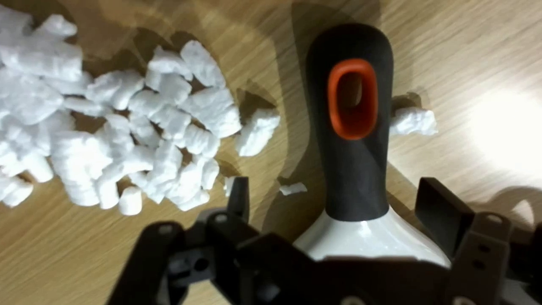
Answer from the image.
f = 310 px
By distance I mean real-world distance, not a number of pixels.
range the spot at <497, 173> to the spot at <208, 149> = 17 cm.
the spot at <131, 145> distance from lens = 17 cm.
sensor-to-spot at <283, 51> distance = 15 cm.
